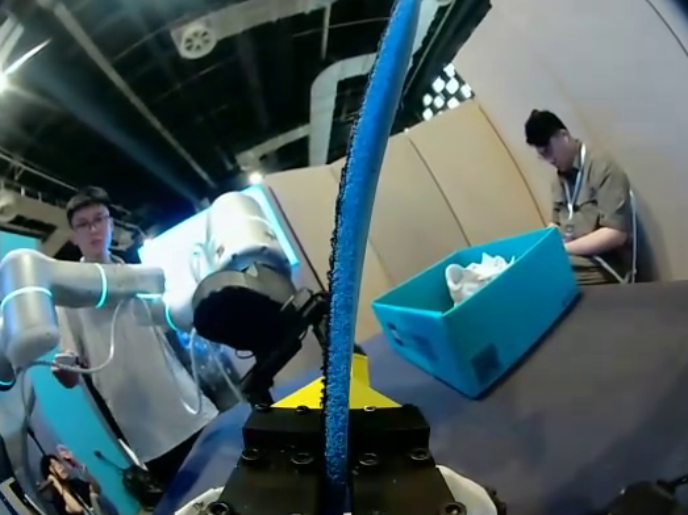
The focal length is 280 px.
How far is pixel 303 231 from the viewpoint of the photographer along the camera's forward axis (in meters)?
2.008

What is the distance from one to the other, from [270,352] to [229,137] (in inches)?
232.07

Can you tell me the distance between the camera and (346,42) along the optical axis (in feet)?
12.653

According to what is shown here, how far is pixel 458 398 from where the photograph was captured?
0.349 meters

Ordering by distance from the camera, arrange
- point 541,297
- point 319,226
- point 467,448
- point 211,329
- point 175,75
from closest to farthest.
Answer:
point 211,329 → point 467,448 → point 541,297 → point 319,226 → point 175,75

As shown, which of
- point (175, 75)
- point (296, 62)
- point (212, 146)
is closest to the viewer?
point (175, 75)

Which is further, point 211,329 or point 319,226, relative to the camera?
point 319,226

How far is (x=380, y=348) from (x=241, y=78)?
500.2cm

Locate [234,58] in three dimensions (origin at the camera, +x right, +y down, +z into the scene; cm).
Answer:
(-173.6, -330.5, 341.7)

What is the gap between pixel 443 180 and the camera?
2.368 metres

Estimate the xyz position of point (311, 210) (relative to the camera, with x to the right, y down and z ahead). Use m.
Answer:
(-0.252, -0.362, 2.115)

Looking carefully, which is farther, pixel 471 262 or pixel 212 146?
pixel 212 146

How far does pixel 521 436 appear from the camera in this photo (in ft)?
0.682

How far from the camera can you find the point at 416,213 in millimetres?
2380

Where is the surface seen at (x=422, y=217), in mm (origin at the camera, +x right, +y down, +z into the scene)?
(698, -361, 2379)

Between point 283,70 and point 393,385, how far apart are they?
207.45 inches

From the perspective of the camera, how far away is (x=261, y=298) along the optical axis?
0.226m

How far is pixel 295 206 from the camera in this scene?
204.2 cm

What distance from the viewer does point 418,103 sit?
5.185 m

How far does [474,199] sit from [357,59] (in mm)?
3858

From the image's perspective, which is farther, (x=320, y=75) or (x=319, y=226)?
(x=320, y=75)

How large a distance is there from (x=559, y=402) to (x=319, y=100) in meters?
5.866

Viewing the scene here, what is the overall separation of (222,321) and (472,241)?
8.201 feet
